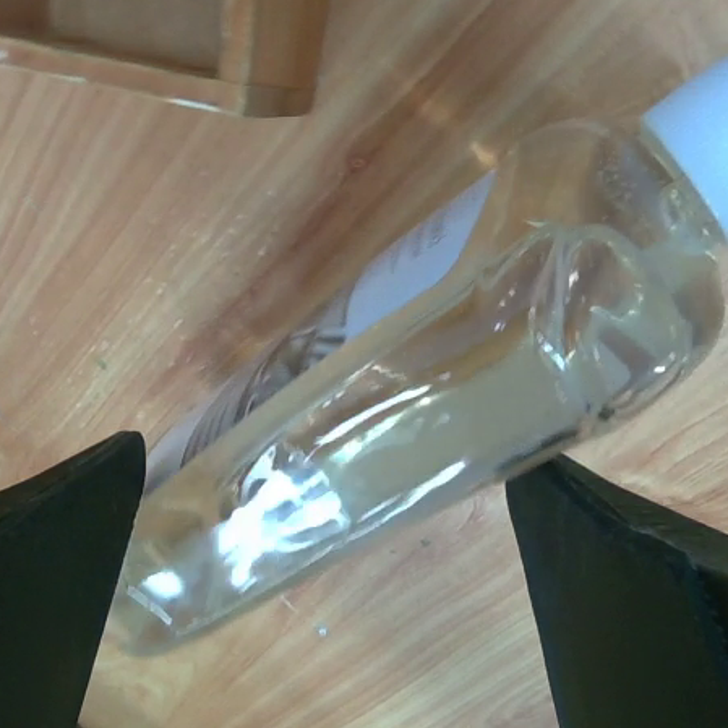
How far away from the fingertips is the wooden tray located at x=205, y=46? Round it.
12cm
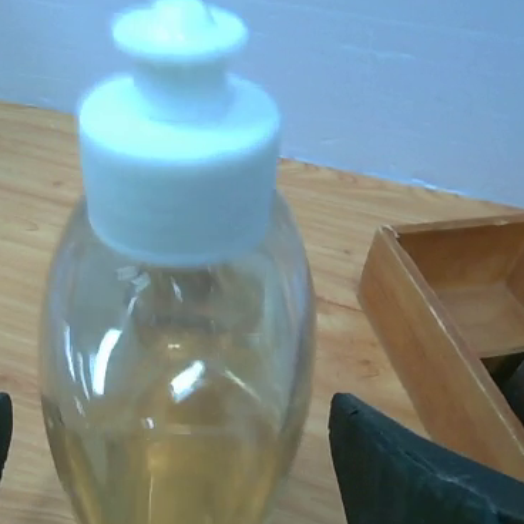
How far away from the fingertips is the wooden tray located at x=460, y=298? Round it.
23cm
